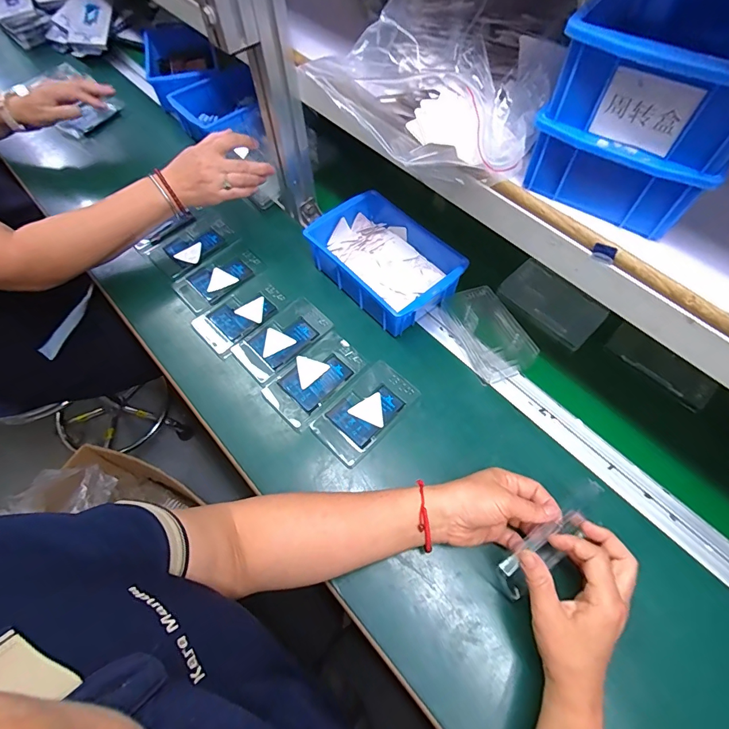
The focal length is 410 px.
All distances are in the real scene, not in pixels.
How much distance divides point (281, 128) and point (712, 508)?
2.585ft

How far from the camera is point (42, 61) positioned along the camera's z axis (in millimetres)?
931

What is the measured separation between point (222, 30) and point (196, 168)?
176 mm

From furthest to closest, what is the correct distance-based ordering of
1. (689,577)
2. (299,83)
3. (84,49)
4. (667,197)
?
(84,49), (299,83), (689,577), (667,197)

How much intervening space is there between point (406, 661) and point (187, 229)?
2.145 feet

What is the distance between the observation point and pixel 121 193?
22.10 inches

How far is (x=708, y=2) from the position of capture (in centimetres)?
34.3

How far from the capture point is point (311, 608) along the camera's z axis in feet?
2.01

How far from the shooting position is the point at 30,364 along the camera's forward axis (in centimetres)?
70.7

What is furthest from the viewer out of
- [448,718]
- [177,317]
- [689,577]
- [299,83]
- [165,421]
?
[165,421]

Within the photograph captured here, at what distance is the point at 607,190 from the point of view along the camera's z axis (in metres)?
0.32

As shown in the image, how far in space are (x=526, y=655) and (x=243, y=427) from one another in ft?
1.26

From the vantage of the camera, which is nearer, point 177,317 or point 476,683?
point 476,683

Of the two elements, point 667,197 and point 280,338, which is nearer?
point 667,197

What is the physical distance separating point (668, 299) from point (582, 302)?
9.66 inches

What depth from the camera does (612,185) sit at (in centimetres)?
31.7

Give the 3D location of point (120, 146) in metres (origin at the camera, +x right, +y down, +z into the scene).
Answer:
(-0.491, -0.440, 0.824)

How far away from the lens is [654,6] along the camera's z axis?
0.36 metres

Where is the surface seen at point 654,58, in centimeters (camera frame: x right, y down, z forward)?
(17.2, -18.2, 24.3)

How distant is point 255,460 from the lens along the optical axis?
0.49 m

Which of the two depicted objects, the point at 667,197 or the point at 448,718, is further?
the point at 448,718

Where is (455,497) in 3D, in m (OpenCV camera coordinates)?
(0.086, 0.126, 0.388)

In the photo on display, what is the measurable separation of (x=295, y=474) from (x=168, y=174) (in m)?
0.44
